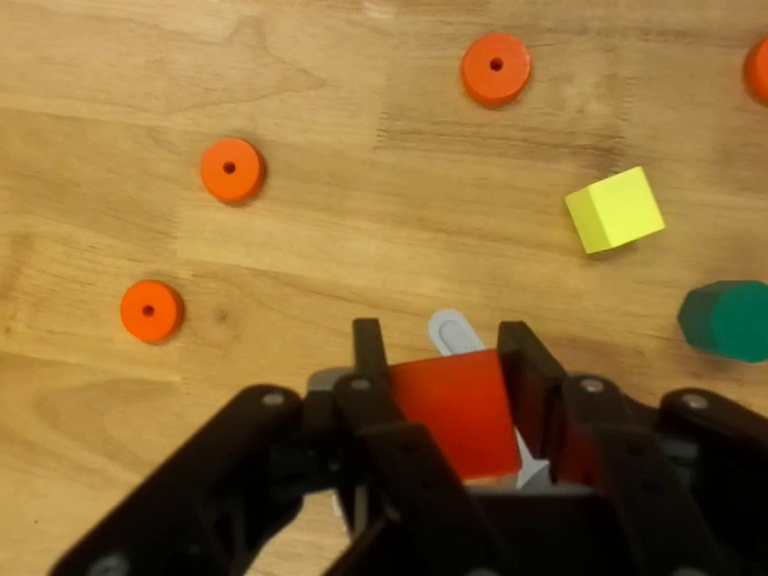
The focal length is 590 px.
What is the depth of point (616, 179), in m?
0.294
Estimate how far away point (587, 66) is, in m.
0.322
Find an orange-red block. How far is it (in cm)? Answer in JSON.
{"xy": [449, 386], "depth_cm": 15.0}
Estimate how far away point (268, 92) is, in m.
0.346
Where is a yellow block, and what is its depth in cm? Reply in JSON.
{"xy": [616, 214], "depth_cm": 29.4}
